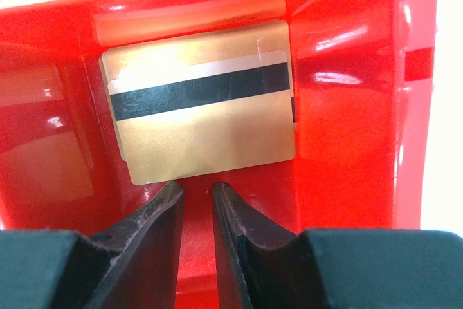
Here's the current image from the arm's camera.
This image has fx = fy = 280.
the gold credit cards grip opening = 0.087 m.
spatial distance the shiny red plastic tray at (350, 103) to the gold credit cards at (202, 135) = 0.066 m.
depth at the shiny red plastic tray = 0.105 m.
